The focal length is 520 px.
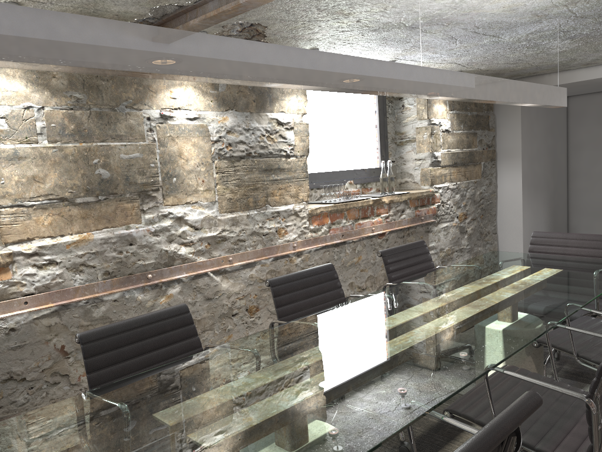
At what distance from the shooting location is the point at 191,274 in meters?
3.06

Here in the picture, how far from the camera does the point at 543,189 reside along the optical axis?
6105mm

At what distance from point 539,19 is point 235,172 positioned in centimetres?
206

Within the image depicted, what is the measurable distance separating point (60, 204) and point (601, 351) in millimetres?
2680

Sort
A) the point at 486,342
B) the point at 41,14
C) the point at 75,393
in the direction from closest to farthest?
the point at 41,14 → the point at 486,342 → the point at 75,393

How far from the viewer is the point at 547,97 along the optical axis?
9.66 ft

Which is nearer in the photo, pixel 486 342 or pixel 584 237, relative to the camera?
pixel 486 342

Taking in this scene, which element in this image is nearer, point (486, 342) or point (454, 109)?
point (486, 342)

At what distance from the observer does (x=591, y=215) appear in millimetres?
6484

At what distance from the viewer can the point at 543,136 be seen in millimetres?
6045

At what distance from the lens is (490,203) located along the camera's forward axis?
5.78m

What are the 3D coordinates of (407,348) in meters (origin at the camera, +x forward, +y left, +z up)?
(1.87, -0.38, -0.44)

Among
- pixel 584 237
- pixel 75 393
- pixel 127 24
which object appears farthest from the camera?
pixel 584 237

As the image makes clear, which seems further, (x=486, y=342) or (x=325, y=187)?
(x=325, y=187)

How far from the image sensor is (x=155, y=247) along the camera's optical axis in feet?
9.67

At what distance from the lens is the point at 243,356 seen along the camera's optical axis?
6.19 feet

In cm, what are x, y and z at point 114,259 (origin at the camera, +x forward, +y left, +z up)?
(279, 100, -18)

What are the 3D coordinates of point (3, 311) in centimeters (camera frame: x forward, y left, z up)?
(241, 137, -39)

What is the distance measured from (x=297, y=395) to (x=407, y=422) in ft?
1.15

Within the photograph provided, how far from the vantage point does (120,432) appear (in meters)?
1.39

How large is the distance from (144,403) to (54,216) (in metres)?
1.39

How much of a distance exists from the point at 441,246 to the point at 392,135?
1.18 metres

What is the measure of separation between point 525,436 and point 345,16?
2146 mm
